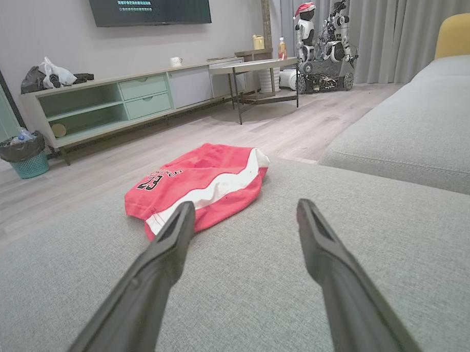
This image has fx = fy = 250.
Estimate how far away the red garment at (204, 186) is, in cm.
35.9
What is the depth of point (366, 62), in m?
3.21
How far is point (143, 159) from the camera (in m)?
1.71
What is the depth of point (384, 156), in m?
0.52
